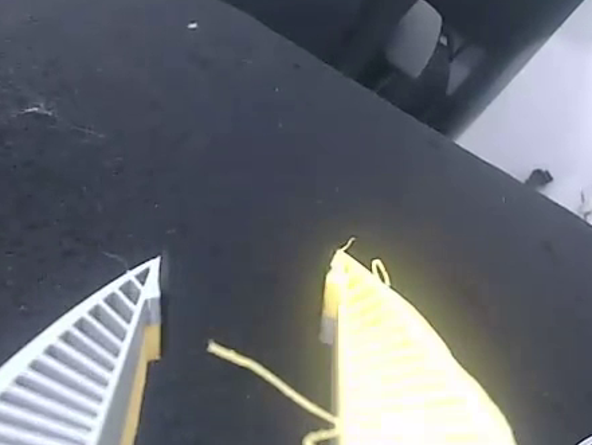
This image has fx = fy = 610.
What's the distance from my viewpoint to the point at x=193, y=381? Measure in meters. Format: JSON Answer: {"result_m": 0.227}
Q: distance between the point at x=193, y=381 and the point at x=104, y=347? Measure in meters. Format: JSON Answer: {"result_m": 0.134}
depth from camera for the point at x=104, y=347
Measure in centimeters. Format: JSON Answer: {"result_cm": 9.9}
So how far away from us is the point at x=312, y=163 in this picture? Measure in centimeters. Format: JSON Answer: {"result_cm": 35.2}
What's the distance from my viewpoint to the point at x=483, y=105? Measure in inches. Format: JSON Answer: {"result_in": 72.1}
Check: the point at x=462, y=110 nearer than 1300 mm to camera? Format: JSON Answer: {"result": false}
